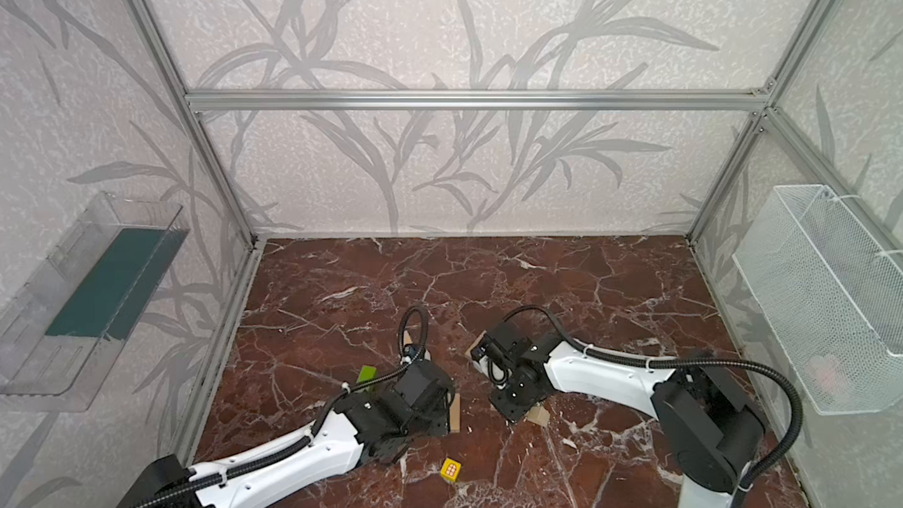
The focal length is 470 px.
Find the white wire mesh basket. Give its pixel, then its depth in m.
(853, 328), 0.646 m
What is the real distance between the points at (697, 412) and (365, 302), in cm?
78.1
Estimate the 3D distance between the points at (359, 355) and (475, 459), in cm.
33.2
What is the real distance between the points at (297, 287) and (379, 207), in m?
0.29
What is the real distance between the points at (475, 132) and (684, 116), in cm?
46.0
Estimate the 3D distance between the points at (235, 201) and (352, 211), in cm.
28.6
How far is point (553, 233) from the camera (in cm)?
126.5
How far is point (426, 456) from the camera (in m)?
0.87
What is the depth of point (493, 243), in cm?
123.3
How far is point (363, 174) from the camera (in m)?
1.14
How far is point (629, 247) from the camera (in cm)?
122.5
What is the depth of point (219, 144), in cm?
105.7
